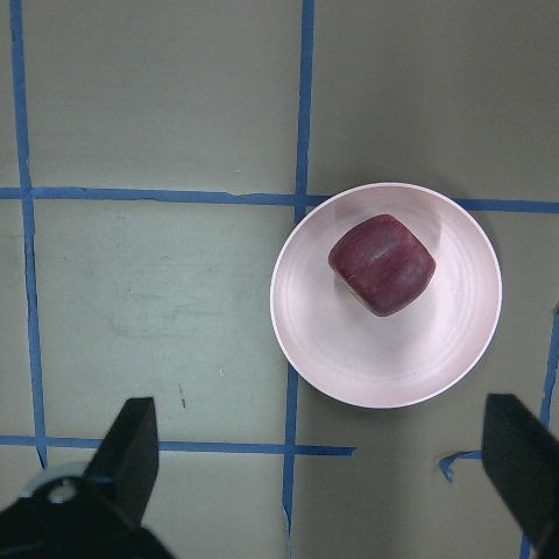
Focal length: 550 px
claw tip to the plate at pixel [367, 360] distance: 14 in.
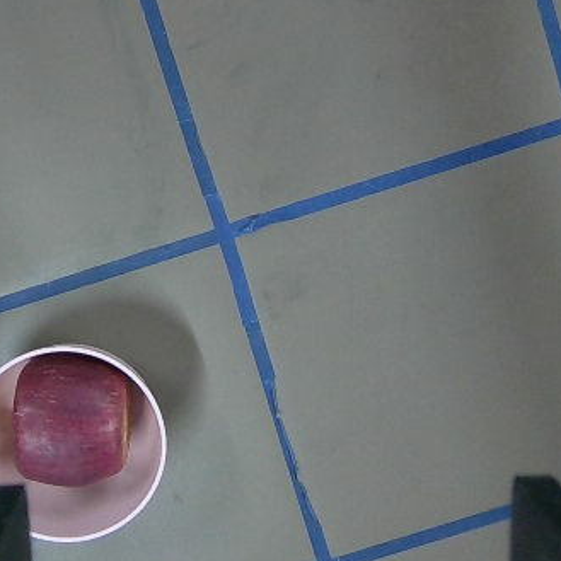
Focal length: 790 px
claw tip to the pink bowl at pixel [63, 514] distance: 14 in.
